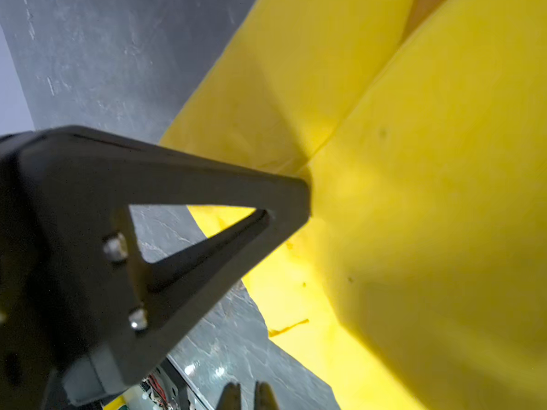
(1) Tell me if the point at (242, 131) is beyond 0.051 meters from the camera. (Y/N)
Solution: Y
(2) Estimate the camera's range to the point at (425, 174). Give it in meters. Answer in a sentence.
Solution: The distance from the camera to the point at (425, 174) is 0.079 meters.
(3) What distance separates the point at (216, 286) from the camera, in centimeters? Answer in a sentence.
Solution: From the viewpoint of this photo, the point at (216, 286) is 9.3 centimeters away.
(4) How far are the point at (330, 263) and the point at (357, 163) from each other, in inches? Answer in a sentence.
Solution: Taking depth into account, the point at (330, 263) and the point at (357, 163) are 1.3 inches apart.
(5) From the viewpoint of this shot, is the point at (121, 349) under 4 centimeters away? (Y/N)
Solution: N
